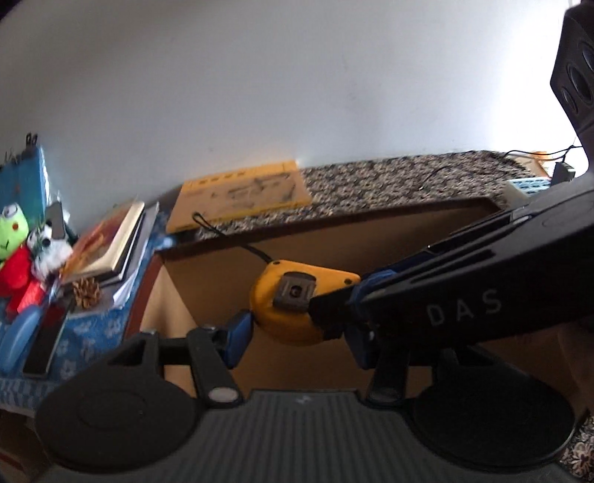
The Euclidean distance from the tape measure @ (297, 308) to the surface at (321, 176) measures 460 millimetres.
Measured in 3D, the distance from the surface at (295, 132) to the surface at (333, 239) is 420 millimetres.
When the surface at (132, 182) and the surface at (261, 74) are compared by camera distance, the farther is the surface at (132, 182).
